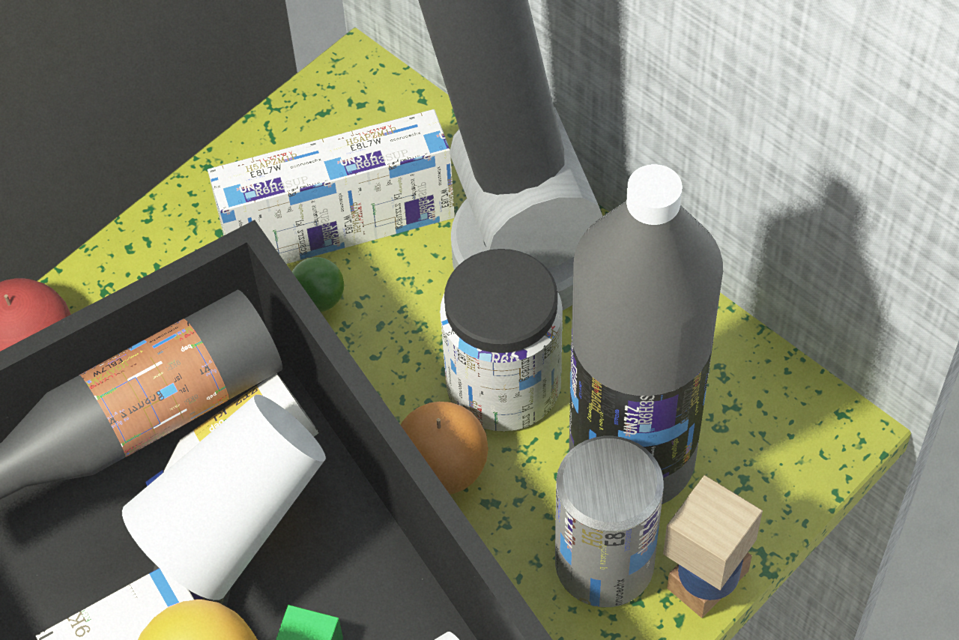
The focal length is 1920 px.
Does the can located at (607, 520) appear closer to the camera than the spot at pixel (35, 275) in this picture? yep
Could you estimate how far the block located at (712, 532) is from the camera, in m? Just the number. 1.19
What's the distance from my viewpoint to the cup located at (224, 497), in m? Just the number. 1.16
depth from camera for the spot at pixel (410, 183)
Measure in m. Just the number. 1.39
